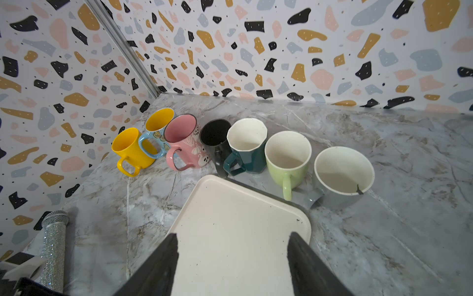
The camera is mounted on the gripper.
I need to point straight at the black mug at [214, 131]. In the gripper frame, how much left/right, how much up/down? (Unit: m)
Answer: 0.043m to the left, 0.072m down
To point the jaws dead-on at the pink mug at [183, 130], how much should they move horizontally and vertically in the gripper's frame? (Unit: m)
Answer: 0.128m to the left, 0.076m down
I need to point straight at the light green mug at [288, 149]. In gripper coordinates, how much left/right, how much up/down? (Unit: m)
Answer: 0.119m to the right, 0.073m down
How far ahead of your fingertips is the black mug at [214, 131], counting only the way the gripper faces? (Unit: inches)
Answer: 13.3in
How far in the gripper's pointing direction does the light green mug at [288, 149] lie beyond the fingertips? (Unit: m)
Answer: 0.243m
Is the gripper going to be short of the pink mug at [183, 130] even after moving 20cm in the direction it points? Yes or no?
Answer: yes
